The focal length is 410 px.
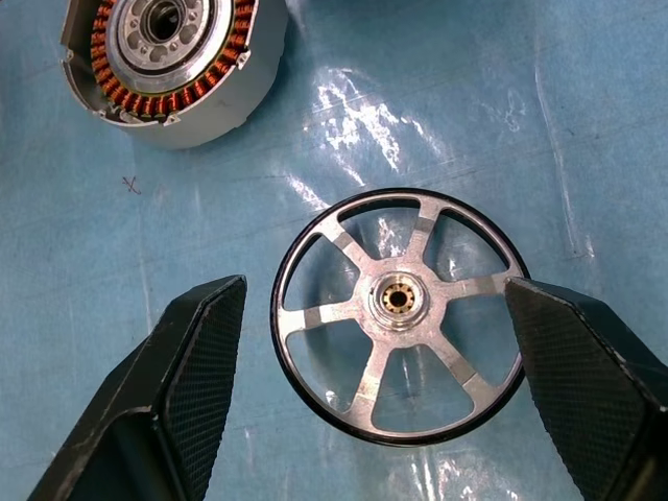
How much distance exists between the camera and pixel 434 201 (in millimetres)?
131

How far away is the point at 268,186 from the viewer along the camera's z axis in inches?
6.52

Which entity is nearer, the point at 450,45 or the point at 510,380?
the point at 510,380

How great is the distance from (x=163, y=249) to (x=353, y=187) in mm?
86

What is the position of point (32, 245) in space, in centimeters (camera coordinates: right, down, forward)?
(-14.2, -0.3, 19.6)

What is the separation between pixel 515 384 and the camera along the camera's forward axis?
0.371 feet

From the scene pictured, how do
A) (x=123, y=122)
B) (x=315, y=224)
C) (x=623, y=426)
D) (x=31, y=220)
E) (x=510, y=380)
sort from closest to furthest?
(x=623, y=426)
(x=510, y=380)
(x=315, y=224)
(x=123, y=122)
(x=31, y=220)

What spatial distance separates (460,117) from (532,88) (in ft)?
0.085

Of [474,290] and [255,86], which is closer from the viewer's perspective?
[474,290]

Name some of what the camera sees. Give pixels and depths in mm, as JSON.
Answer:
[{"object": "spoked rotor", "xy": [402, 314], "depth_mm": 121}]

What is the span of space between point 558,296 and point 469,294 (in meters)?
0.040

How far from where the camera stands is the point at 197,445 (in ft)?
0.224

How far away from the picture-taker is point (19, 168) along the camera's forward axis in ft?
0.670

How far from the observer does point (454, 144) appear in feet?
0.484

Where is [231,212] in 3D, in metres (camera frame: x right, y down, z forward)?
(-0.040, -0.016, 0.169)

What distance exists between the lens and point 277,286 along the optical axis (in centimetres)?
13.0

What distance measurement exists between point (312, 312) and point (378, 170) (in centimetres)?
6.1

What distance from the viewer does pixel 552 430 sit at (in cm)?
8.1
